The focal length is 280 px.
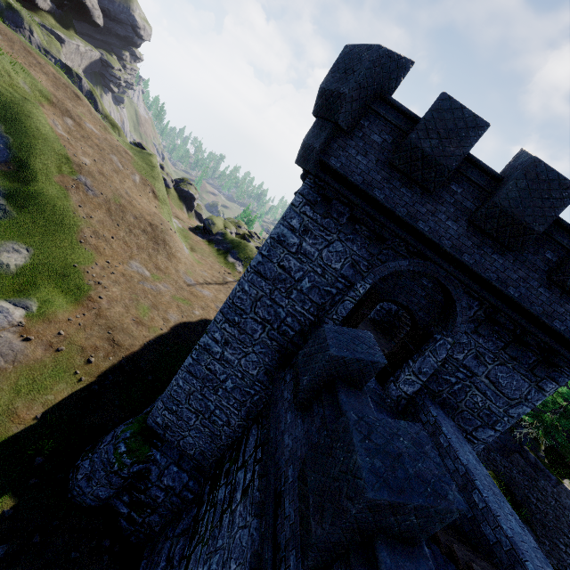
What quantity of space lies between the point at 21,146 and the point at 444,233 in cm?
3236

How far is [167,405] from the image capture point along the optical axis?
11672 mm

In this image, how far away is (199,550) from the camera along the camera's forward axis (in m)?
8.84

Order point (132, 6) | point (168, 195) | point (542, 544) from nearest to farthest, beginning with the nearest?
point (542, 544), point (168, 195), point (132, 6)

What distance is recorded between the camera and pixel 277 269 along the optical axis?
941 cm

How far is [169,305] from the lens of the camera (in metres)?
23.2

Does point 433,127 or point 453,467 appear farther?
point 453,467

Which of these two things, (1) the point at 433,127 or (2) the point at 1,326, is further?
(2) the point at 1,326

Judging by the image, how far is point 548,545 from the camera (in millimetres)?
20719

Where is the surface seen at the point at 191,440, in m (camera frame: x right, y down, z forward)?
(-3.90, 6.45, 11.83)

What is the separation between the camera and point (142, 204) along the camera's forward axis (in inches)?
1230

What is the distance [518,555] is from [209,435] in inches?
383

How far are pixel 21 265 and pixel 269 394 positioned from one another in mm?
18936

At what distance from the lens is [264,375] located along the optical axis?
10.4 metres

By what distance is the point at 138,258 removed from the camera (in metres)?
25.6

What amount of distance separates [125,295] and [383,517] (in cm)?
2175

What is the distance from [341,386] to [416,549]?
286 centimetres

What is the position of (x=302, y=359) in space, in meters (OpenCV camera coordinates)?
(0.45, 1.94, 7.42)

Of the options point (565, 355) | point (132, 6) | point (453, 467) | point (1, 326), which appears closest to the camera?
point (453, 467)

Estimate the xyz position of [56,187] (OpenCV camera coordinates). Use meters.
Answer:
(-19.05, -8.13, 23.77)

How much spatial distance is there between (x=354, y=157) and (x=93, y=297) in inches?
748

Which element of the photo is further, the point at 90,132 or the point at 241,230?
the point at 241,230

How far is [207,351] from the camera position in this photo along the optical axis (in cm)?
1068
